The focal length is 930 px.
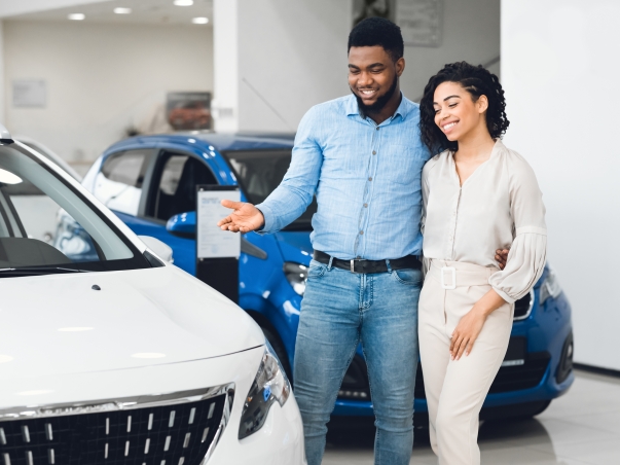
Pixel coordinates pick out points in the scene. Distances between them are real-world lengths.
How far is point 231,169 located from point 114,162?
48.3 inches

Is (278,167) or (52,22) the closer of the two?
(278,167)

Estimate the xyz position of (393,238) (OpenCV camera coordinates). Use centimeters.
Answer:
(25, 2, 283)

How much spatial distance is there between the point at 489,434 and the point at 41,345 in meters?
2.90

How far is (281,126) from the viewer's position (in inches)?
373

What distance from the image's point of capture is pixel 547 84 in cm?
590

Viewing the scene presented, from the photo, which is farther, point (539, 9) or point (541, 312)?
point (539, 9)

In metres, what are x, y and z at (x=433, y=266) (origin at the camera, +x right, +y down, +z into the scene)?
(0.36, 0.10, 2.75)

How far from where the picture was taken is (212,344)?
2.18 metres

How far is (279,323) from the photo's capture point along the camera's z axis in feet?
13.0

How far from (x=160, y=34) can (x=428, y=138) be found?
47.1ft

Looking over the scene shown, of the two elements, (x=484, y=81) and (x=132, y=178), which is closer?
(x=484, y=81)

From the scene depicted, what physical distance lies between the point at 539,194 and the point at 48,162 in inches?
61.9

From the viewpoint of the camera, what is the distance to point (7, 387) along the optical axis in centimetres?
187

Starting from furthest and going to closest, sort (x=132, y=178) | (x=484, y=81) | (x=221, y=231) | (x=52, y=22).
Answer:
1. (x=52, y=22)
2. (x=132, y=178)
3. (x=221, y=231)
4. (x=484, y=81)

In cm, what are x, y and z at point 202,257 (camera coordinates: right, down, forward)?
(-47, 11, 407)

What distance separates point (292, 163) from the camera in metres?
2.96

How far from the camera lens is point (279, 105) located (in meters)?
9.41

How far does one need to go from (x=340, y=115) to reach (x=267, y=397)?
40.2 inches

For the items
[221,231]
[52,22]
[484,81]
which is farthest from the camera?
[52,22]

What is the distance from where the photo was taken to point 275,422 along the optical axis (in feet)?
7.27

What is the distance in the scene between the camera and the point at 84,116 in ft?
53.7

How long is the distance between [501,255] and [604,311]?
336cm
